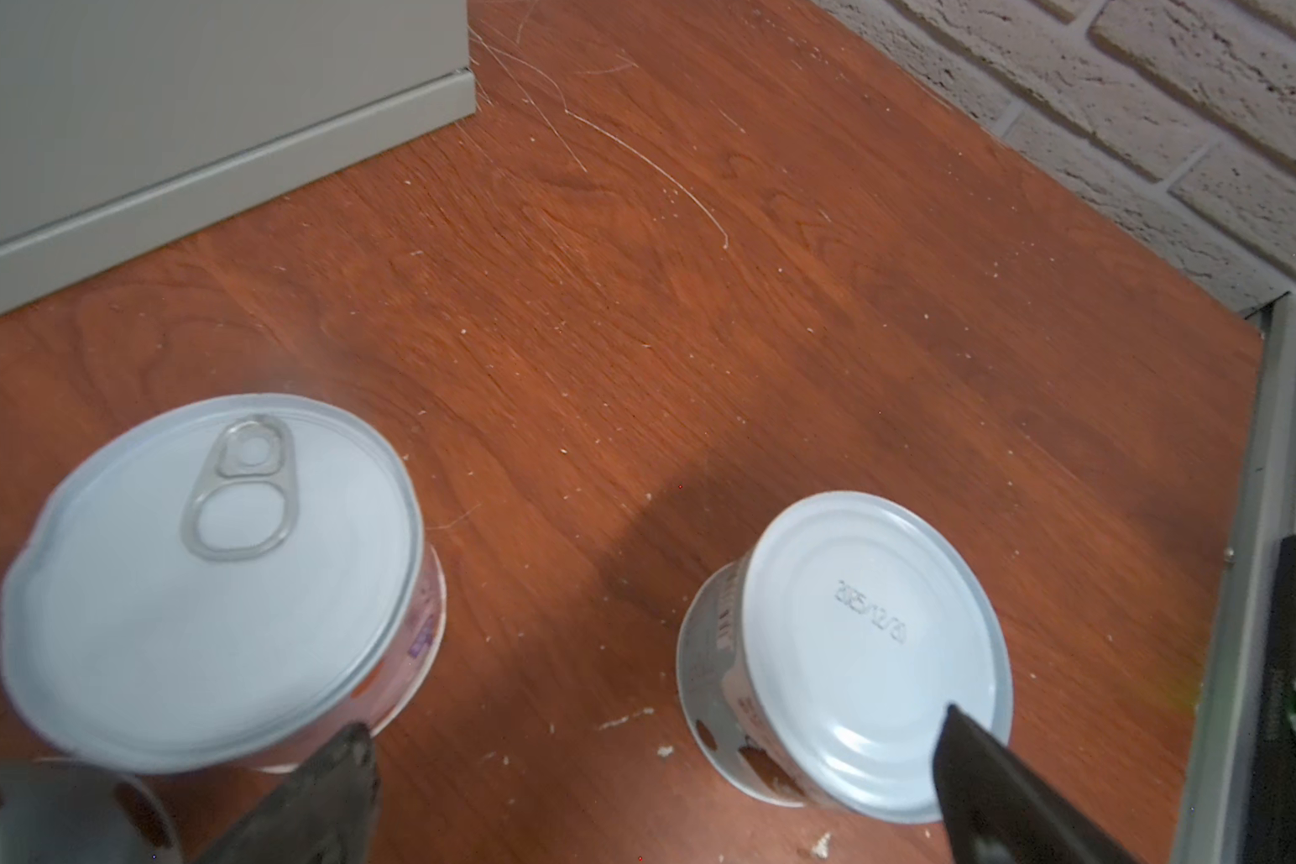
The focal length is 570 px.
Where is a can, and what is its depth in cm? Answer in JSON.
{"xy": [222, 591], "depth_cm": 11.9}
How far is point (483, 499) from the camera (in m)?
0.201
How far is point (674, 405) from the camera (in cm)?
23.8
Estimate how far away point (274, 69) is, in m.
0.208
